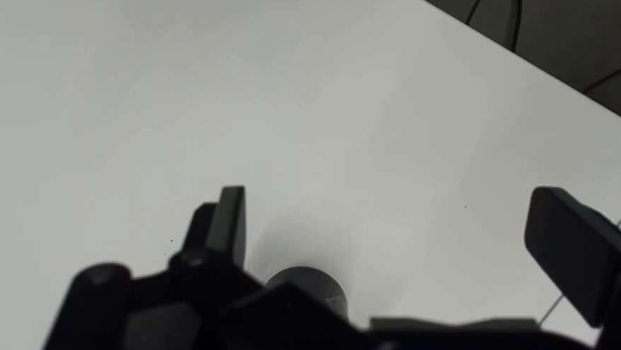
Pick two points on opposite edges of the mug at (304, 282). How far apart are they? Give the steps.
True span ~ 6.5 cm
Edge pixels: (277, 272), (346, 299)
Apparent span = sqrt((346 - 277)**2 + (299 - 272)**2) = 74 px
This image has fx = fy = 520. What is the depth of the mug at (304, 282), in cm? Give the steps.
Depth = focal length * true span / apparent span = 520 * 6.5 / 74 = 45.7 cm
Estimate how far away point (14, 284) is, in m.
0.505
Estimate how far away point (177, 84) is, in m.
0.452
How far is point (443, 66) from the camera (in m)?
0.428
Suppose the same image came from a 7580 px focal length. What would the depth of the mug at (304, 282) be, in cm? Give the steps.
Depth = focal length * true span / apparent span = 7580 * 6.5 / 74 = 665.8 cm
